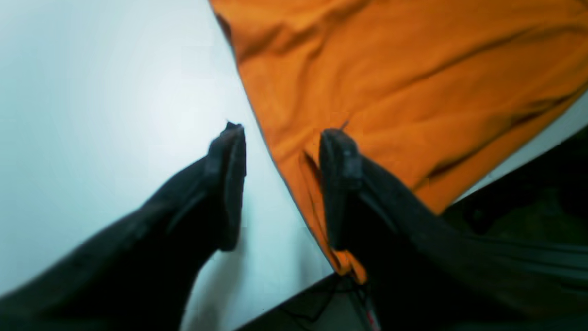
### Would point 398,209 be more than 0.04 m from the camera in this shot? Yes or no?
Yes.

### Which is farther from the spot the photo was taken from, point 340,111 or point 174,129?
point 340,111

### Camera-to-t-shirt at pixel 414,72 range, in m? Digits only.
0.266

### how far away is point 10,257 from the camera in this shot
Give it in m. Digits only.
0.170

